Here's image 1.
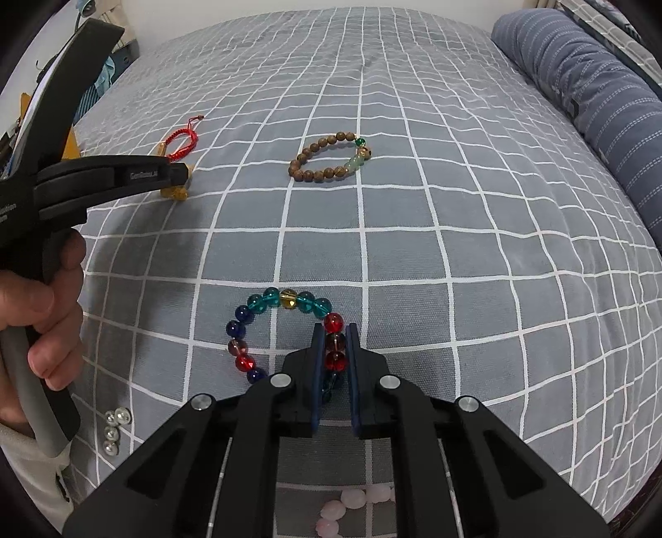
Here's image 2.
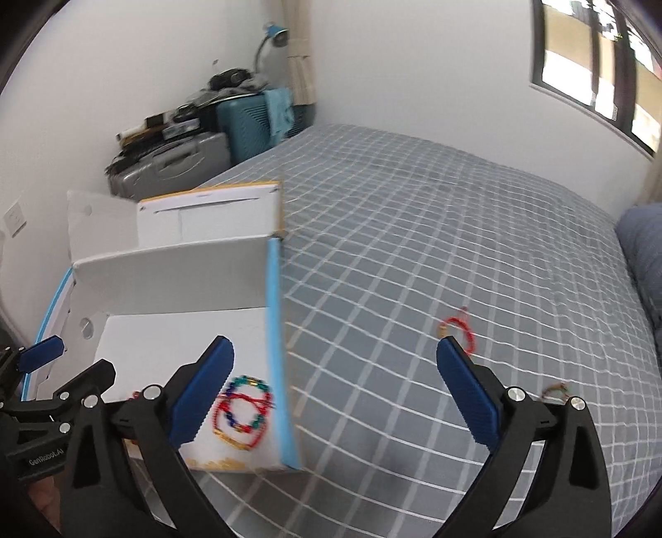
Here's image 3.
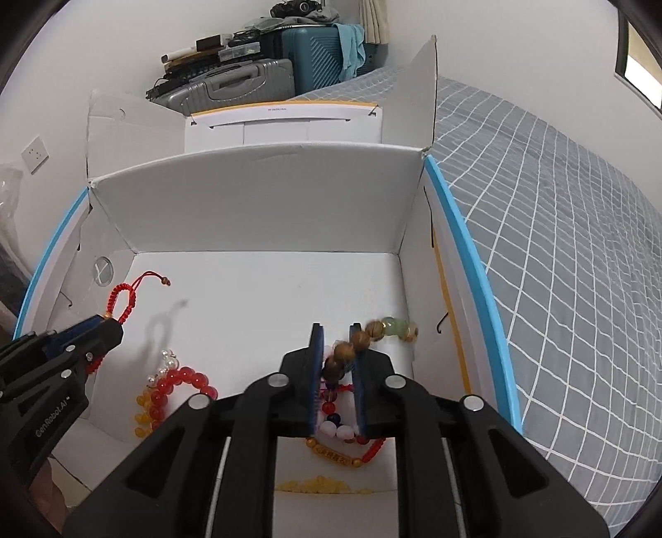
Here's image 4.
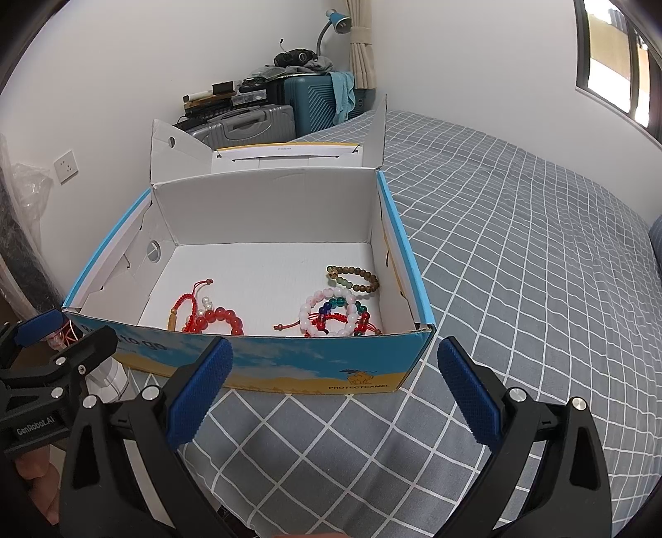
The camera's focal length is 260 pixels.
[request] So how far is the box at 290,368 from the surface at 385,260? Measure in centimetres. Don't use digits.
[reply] Fifteen centimetres.
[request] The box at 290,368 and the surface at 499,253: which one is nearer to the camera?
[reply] The box at 290,368.
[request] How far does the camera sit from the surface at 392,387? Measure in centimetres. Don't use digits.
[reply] Twenty-one centimetres.
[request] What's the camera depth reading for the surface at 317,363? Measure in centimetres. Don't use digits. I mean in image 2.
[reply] Twenty-nine centimetres.
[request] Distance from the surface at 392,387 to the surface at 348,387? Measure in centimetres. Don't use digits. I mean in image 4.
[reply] Four centimetres.
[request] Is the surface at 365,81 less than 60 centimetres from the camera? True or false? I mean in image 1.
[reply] True.
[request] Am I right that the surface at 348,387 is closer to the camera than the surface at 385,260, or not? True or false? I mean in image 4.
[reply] True.
